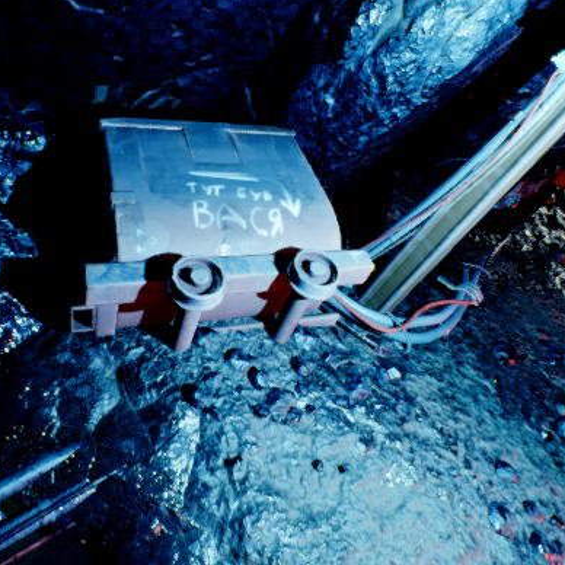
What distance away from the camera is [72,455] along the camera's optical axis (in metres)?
2.12

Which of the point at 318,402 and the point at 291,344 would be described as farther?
the point at 291,344

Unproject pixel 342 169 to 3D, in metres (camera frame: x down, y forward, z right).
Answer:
(-0.86, 3.48, 0.44)

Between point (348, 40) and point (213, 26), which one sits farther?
point (213, 26)

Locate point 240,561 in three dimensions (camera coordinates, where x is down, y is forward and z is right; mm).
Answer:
(1150, 2097, -188)

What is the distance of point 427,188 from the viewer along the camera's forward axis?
518 cm

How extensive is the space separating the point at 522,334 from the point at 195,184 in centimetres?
304

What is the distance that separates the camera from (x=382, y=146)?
342 centimetres

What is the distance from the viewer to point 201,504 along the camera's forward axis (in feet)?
7.15

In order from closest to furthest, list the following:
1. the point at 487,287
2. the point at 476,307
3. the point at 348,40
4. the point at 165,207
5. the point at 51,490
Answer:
the point at 51,490
the point at 165,207
the point at 348,40
the point at 476,307
the point at 487,287

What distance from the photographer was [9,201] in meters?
2.75

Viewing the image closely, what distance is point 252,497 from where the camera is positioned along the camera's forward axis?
7.45 ft

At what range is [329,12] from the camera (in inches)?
102

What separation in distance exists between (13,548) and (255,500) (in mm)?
1003

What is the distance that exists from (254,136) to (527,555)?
2788 mm

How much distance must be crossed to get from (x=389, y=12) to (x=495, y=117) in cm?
141

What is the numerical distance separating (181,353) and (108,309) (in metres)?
0.50

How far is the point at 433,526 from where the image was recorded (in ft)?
8.35

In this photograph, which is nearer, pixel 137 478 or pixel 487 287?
pixel 137 478

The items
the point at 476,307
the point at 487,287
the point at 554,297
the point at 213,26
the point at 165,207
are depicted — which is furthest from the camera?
the point at 554,297

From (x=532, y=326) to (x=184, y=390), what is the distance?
3208 mm

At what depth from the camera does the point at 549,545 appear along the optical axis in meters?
2.70

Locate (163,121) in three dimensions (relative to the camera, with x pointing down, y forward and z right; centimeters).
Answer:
(-105, 287, -78)
